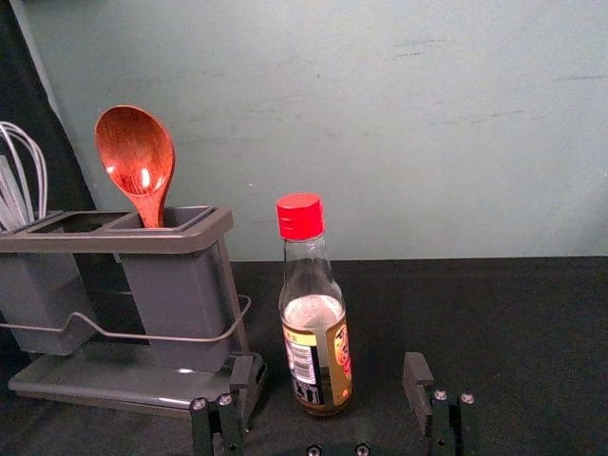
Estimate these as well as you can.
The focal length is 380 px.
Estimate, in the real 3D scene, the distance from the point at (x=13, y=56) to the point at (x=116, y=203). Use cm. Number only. 36.2
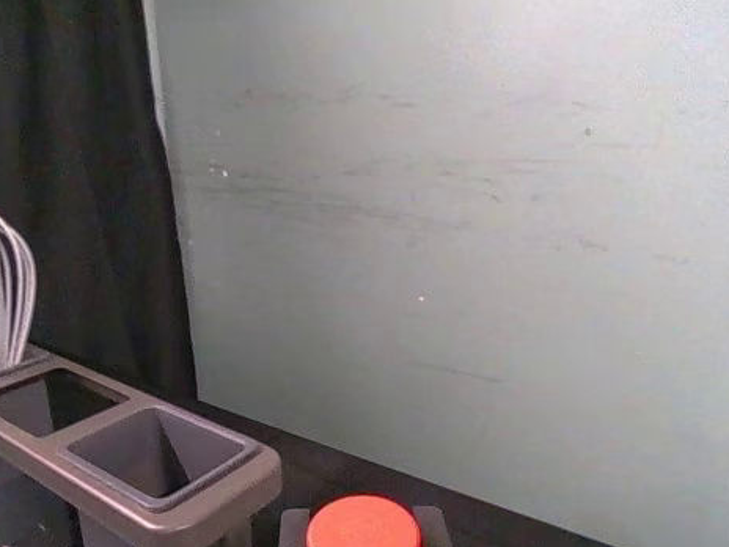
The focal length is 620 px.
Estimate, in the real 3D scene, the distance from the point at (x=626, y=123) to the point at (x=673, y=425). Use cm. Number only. 32.2
